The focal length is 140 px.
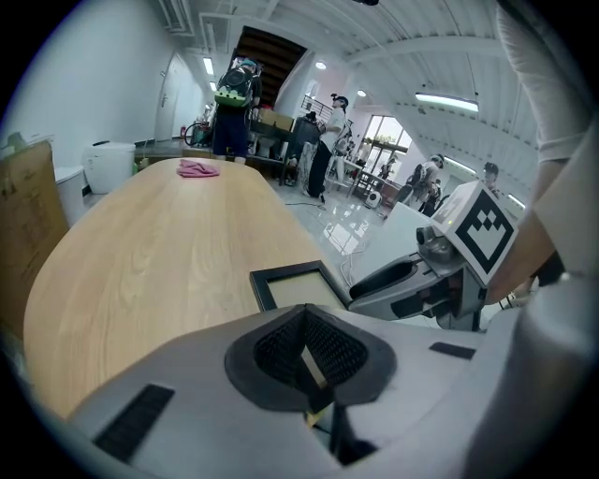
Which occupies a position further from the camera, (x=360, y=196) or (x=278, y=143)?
(x=360, y=196)

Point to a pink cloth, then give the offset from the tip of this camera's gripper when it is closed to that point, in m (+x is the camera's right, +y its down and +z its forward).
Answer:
(196, 168), offset (-0.377, -0.292, 0.290)

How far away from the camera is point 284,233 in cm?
27.5

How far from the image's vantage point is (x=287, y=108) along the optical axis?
2.31 meters

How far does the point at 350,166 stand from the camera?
288.4cm

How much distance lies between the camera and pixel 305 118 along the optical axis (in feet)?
7.66

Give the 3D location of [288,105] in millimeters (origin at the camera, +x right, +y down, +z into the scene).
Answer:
(-269, -2702, 2276)

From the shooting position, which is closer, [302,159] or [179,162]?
[179,162]

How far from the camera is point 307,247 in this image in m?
0.26

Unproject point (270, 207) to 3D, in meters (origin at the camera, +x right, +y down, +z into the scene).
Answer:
(-0.079, -0.077, 0.355)

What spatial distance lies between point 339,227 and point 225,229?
4.793ft

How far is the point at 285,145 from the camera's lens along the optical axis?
2.26 m

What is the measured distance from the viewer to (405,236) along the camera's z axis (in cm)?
62.5

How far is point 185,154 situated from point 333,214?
244.7 centimetres

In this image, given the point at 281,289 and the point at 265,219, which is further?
the point at 265,219

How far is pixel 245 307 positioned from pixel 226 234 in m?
0.13

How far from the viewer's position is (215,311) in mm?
119

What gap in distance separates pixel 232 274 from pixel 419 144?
651.1cm
